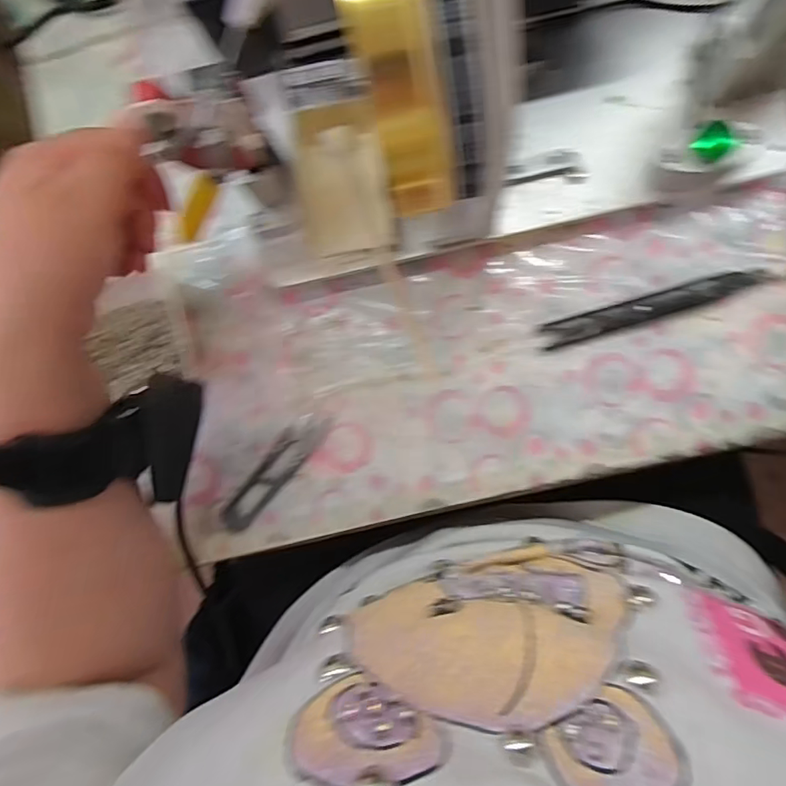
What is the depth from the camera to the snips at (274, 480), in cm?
35.1
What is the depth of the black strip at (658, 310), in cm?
33.6
